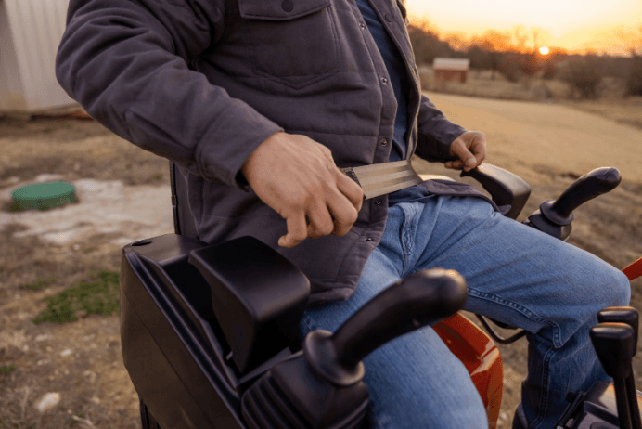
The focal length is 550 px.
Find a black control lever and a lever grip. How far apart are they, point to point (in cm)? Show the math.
Black control lever: pixel (343, 354), depth: about 50.0 cm
Lever grip: pixel (385, 322), depth: about 47.6 cm
Gap across the image: about 4.8 cm
Depth gap = 50.0 - 47.6 = 2.4 cm
Straight-line distance = sqrt(gap across the image^2 + depth gap^2) = sqrt(4.8^2 + 2.4^2) = 5.4 cm
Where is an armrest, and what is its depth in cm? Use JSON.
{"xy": [253, 297], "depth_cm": 52.4}
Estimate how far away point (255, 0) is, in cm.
68.5
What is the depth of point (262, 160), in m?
0.57
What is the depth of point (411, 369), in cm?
60.2
